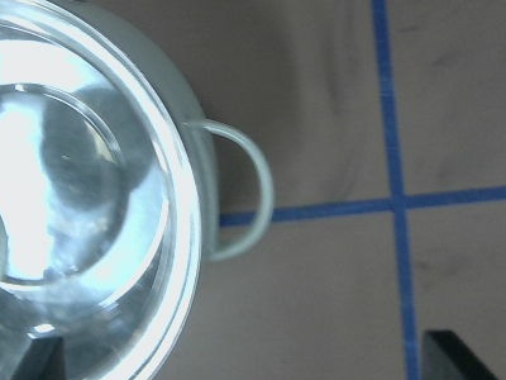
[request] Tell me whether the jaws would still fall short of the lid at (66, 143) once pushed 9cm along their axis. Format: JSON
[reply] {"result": true}
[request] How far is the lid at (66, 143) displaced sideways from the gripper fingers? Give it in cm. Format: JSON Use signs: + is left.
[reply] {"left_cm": 10}
